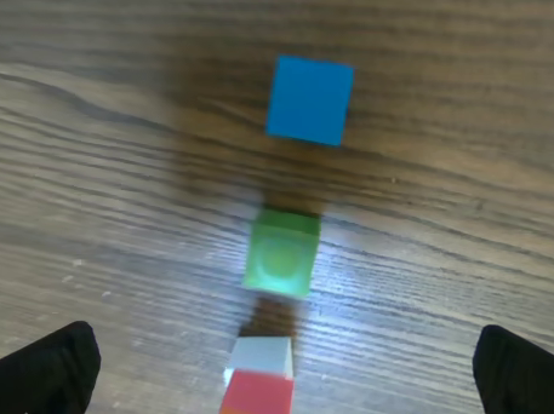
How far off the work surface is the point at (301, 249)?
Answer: 0.028 m.
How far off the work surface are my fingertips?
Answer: 0.079 m.
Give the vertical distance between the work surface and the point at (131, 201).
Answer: 0.000 m.
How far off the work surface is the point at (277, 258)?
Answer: 0.028 m.
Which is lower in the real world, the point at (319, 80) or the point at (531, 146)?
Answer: The point at (531, 146).
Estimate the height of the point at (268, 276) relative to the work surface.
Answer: 0.028 m.
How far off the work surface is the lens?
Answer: 0.167 m.
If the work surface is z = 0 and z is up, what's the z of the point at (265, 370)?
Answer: 0.024 m.
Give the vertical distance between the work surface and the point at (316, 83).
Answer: 0.027 m.
